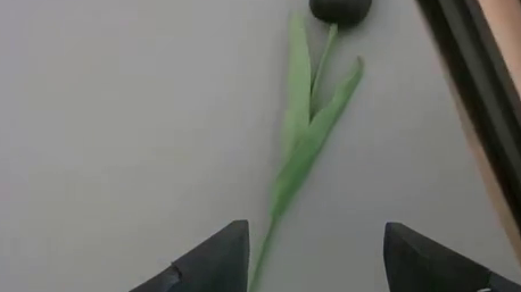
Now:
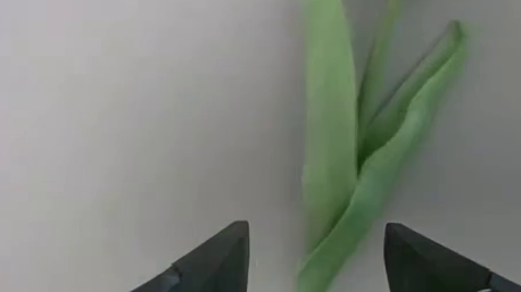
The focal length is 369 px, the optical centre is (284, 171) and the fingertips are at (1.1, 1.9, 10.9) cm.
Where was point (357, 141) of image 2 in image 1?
[310, 105]
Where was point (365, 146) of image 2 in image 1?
[313, 108]
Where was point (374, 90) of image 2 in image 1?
[320, 82]
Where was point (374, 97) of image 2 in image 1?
[319, 85]
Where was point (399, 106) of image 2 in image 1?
[331, 91]
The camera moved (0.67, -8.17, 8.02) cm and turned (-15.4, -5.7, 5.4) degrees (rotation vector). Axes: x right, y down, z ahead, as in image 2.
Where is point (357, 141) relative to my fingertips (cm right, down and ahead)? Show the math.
Match in image 1: (310, 105)
Lens distortion: small
With the camera's turn undone = (310, 105) rotated by (15.4, 5.7, -5.4) degrees = (340, -11)
Parallax in y = -11 - 141 = -152 px
Pixels from centre = -11 - 171 = -182 px
Depth = (focal length * move down - pixels from centre * move ahead) / parallax = (369 * (-8.17) - (-182) * 8.02) / (-152) = (-3014.73 - (-1459.64)) / (-152) = -1555.09 / (-152) = 10.2 cm
Right of the camera = (x - centre x) * depth / focal length = (357 - 284) * 10.2 / 369 = 2.0 cm
Down from the camera = (y - centre y) * depth / focal length = (141 - 171) * 10.2 / 369 = -0.8 cm
From the fingertips = (right, down, depth) - fingertips = (2.0, -0.8, 10.2) - (1.1, 1.9, 10.9) = (0.9, -2.7, -0.7) cm
Is that point where the fingertips would close? no
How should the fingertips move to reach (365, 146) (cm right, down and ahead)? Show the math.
Match in image 1: (313, 108)
Lens distortion: small
With the camera's turn undone = (313, 108) rotated by (15.4, 5.7, -5.4) degrees = (343, -8)
Parallax in y = -8 - 146 = -154 px
Pixels from centre = -8 - 171 = -179 px
Depth = (focal length * move down - pixels from centre * move ahead) / parallax = (369 * (-8.17) - (-179) * 8.02) / (-154) = (-3014.73 - (-1435.58)) / (-154) = -1579.15 / (-154) = 10.3 cm
Right of the camera = (x - centre x) * depth / focal length = (365 - 284) * 10.3 / 369 = 2.3 cm
Down from the camera = (y - centre y) * depth / focal length = (146 - 171) * 10.3 / 369 = -0.7 cm
From the fingertips = (right, down, depth) - fingertips = (2.3, -0.7, 10.3) - (1.1, 1.9, 10.9) = (1.2, -2.6, -0.6) cm
Is that point where the fingertips would close? no
